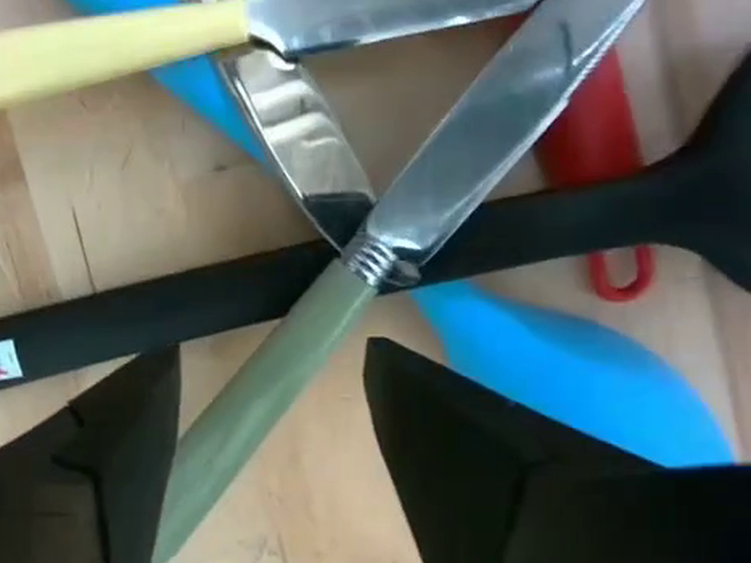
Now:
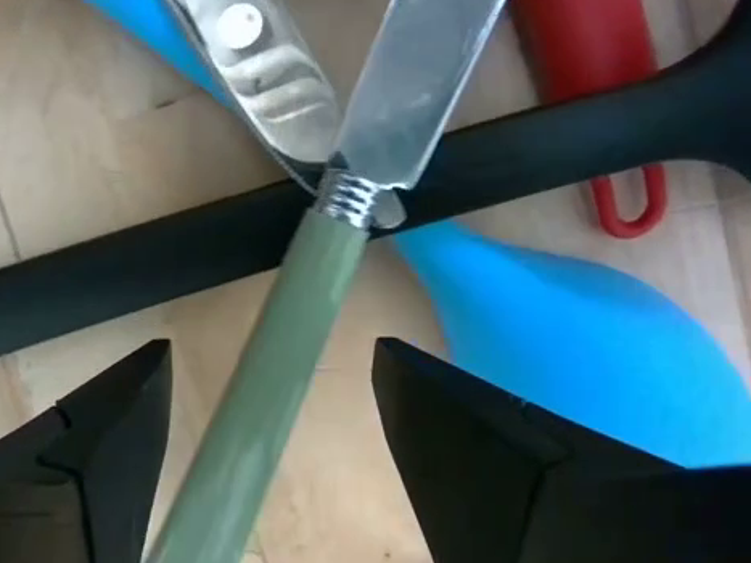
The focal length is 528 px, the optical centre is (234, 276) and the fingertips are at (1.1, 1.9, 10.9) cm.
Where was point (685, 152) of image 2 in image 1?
[661, 237]
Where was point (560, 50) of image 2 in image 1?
[563, 144]
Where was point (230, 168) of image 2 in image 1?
[271, 226]
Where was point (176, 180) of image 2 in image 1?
[226, 234]
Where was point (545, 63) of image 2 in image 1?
[551, 155]
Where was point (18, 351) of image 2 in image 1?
[88, 367]
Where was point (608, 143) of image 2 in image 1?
[597, 225]
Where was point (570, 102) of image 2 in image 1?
[568, 190]
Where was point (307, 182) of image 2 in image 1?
[338, 245]
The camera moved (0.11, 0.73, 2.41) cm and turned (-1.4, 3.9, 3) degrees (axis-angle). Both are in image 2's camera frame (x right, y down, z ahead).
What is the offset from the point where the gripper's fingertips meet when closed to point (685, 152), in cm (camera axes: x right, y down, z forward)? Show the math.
In image 1: (661, 237)
Lens distortion: small
Without the rotation = (661, 237) rotated by (1.4, -3.9, -3) degrees = (603, 206)
Parallax in x = 603 - 685 = -82 px
Pixels from centre = 603 - 234 = 369 px
Depth = (focal length * move right - pixels from centre * move ahead) / parallax = (528 * 0.11 - 369 * 2.41) / (-82) = (58.08 - 889.29) / (-82) = -831.21 / (-82) = 10.1 cm
Right of the camera ~ 8.8 cm
Down from the camera ~ -2.4 cm
Offset = (right, down, depth) - fingertips = (8.8, -2.4, 10.1) - (1.1, 1.9, 10.9) = (7.7, -4.3, -0.8) cm
Between the fingers? no
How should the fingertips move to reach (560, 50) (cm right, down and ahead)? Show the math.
In image 1: (563, 144)
Lens distortion: small
Without the rotation = (563, 144) rotated by (1.4, -3.9, -3) degrees = (510, 120)
Parallax in y = 120 - 50 = 70 px
Pixels from centre = 120 - 276 = -156 px
Depth = (focal length * move down - pixels from centre * move ahead) / parallax = (528 * 0.73 - (-156) * 2.41) / 70 = (385.44 - (-375.96)) / 70 = 761.4 / 70 = 10.9 cm
Right of the camera = (x - centre x) * depth / focal length = (560 - 234) * 10.9 / 528 = 6.7 cm
Down from the camera = (y - centre y) * depth / focal length = (50 - 276) * 10.9 / 528 = -4.7 cm
Offset = (right, down, depth) - fingertips = (6.7, -4.7, 10.9) - (1.1, 1.9, 10.9) = (5.6, -6.6, 0.0) cm
Between the fingers? no
